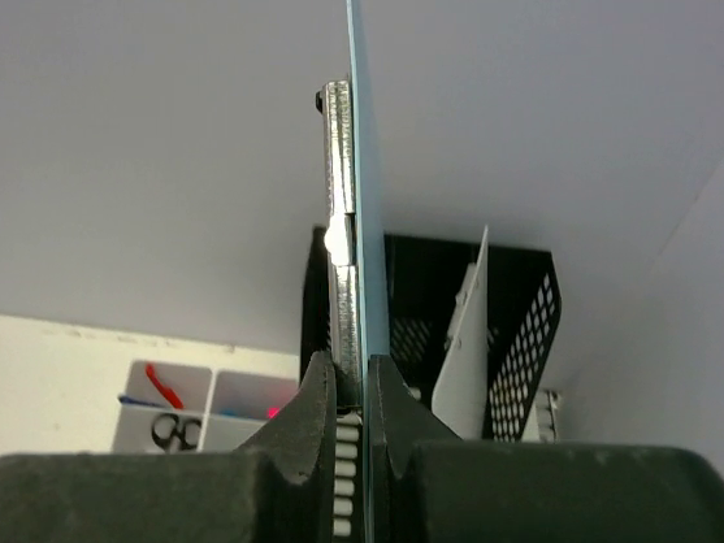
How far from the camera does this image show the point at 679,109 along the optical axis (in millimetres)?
438

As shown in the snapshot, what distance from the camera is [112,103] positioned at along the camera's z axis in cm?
48.2

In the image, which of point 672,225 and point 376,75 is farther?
point 672,225

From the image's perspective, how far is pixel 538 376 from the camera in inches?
20.48

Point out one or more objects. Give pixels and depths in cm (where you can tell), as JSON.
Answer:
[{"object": "silver metal clip", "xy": [339, 251], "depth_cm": 13.4}, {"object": "white sheet", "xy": [463, 348]}]

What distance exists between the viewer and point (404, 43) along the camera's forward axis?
1.364 ft

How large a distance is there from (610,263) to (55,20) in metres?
0.59

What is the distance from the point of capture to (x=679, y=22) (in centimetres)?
38.9

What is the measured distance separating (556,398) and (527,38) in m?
0.54

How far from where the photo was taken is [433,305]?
1.983 feet

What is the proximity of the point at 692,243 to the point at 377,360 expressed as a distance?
1.624ft

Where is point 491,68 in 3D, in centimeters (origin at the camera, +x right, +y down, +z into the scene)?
(10.7, -16.7, 42.4)

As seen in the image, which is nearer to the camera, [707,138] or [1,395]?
[707,138]

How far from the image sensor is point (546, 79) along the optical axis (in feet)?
1.40

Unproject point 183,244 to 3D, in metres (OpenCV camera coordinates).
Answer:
(-0.213, -0.032, 0.609)

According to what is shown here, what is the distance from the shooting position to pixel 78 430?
2.106 feet

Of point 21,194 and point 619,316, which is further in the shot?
point 619,316

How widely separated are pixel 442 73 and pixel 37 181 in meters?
0.45
